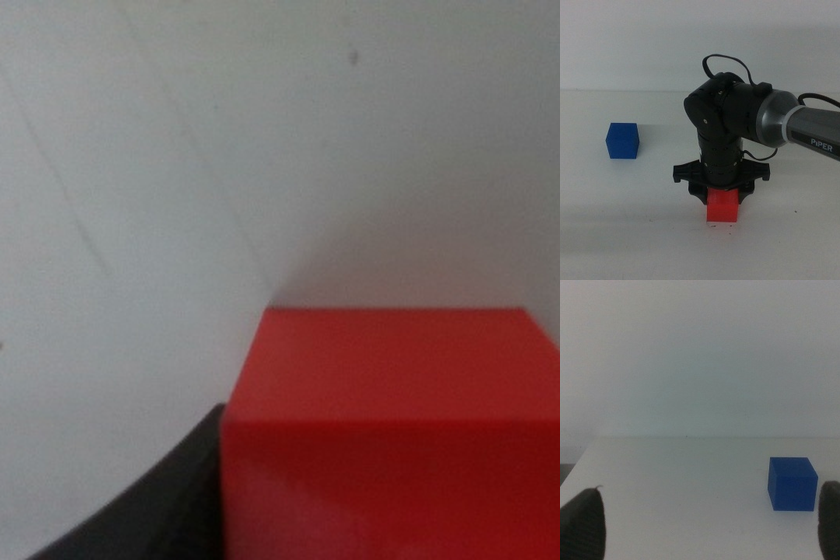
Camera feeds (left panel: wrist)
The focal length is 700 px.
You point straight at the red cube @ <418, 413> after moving 0.1 centimeters right and 2.0 centimeters up.
